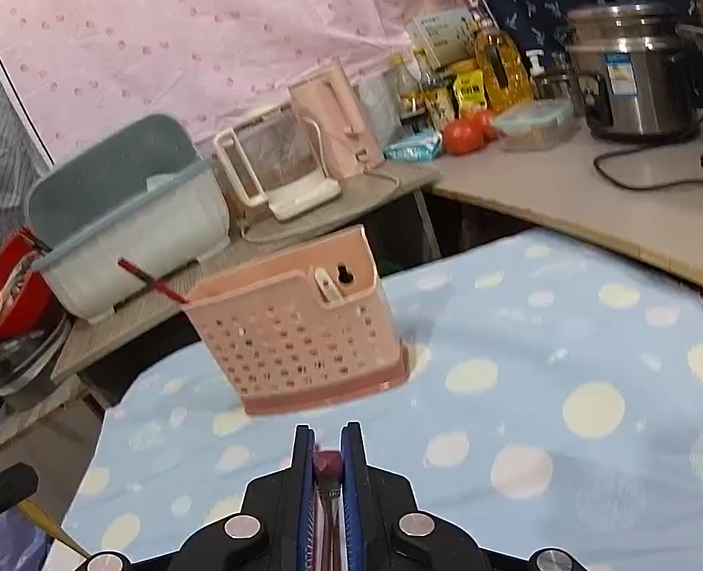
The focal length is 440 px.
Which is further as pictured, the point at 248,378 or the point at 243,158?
the point at 243,158

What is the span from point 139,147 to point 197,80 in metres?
0.218

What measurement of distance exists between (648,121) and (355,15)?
0.782 meters

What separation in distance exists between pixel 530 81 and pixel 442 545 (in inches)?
42.95

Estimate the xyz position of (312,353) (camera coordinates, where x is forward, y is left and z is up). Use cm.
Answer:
(41.4, 3.7, -6.4)

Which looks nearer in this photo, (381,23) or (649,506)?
(649,506)

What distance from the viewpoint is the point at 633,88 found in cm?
59.6

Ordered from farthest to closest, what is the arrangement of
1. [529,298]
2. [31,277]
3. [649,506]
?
[31,277] → [529,298] → [649,506]

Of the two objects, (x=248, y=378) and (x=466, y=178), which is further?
(x=466, y=178)

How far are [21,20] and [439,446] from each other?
3.919ft

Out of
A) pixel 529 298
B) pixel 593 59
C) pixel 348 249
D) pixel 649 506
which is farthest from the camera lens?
pixel 593 59

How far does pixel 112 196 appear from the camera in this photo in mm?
911

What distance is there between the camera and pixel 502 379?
0.374m

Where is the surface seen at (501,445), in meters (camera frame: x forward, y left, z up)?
(0.313, -0.117, -0.120)

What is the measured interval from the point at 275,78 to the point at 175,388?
0.790m

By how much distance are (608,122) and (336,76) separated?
20.86 inches

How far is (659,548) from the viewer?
18.7 cm

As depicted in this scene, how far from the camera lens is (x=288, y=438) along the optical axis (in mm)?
407

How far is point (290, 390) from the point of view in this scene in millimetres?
435

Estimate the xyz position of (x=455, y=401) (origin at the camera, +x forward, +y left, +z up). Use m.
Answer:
(0.374, -0.092, -0.101)

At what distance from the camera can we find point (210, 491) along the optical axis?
37.3 centimetres

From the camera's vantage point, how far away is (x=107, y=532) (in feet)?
1.165

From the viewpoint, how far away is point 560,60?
0.915m
